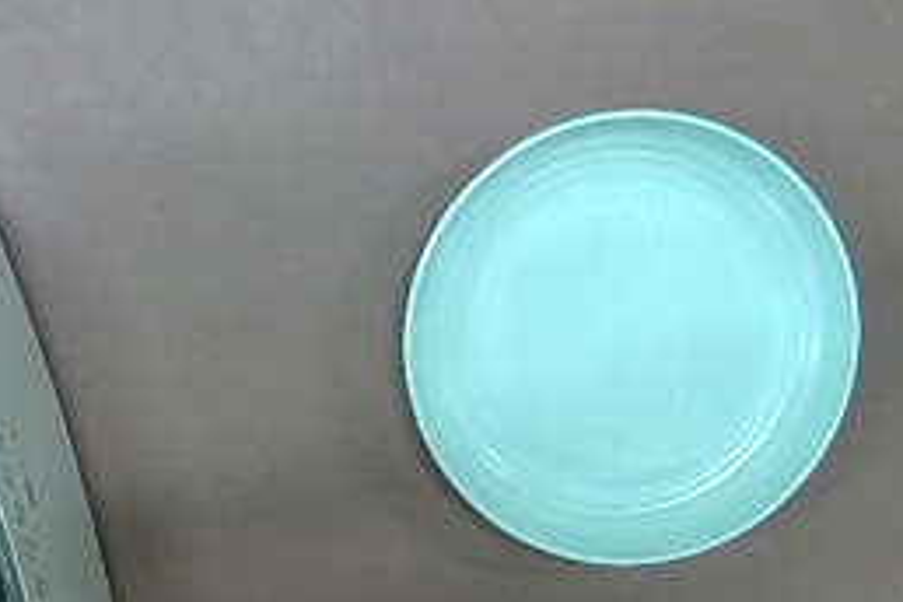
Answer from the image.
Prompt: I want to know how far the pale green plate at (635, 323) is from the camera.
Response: The distance between the lens and the pale green plate at (635, 323) is 0.602 m.

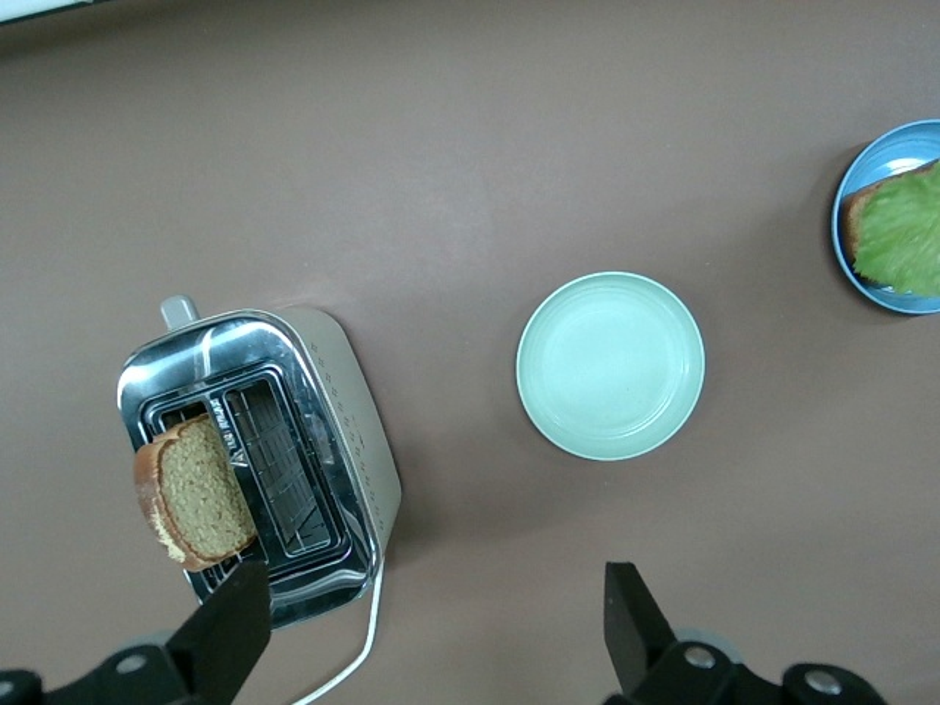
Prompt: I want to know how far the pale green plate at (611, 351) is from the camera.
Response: The distance between the lens and the pale green plate at (611, 351) is 0.609 m.

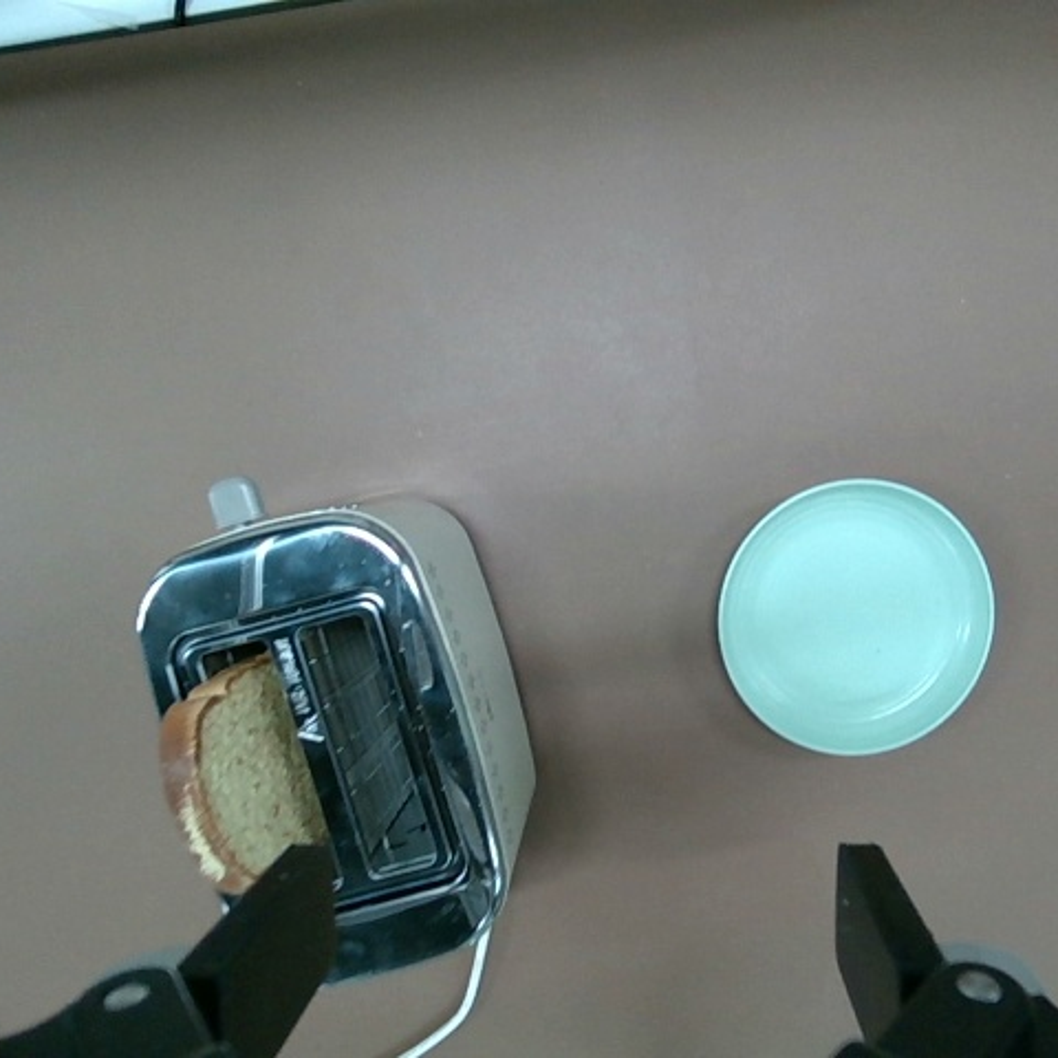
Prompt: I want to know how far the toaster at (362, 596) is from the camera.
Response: The distance between the lens and the toaster at (362, 596) is 0.435 m.

